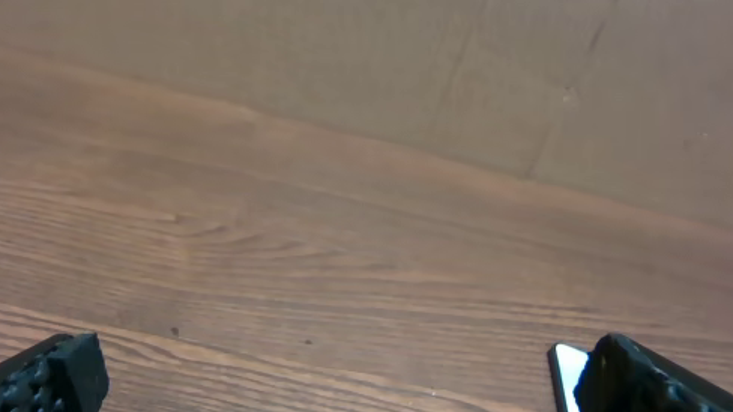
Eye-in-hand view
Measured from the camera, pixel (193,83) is 577 mm away.
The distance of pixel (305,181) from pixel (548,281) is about 247 mm.
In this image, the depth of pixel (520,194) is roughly 609 mm.
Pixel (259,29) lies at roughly 550 mm from the camera.
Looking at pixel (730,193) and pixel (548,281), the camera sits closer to pixel (548,281).
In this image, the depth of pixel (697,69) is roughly 604 mm.
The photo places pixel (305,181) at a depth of 485 mm.
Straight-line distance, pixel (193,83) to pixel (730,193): 721 mm.
